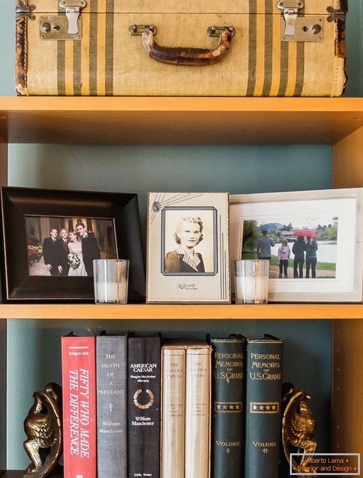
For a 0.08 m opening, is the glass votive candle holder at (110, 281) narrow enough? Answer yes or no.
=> yes
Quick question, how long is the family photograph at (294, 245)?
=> 0.16 m
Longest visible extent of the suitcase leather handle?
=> 0.12 m
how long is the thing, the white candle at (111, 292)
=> 0.05 m
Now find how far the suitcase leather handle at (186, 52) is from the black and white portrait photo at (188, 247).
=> 0.31 m
